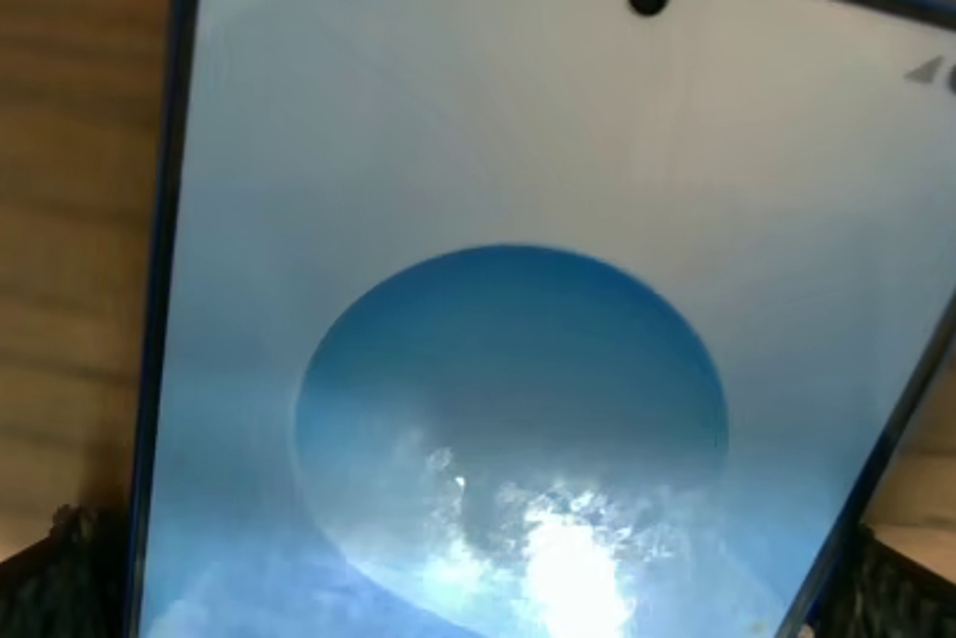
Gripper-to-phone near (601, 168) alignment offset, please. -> Right: 1.3 cm; up: 5.2 cm.
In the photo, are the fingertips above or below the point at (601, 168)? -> Below.
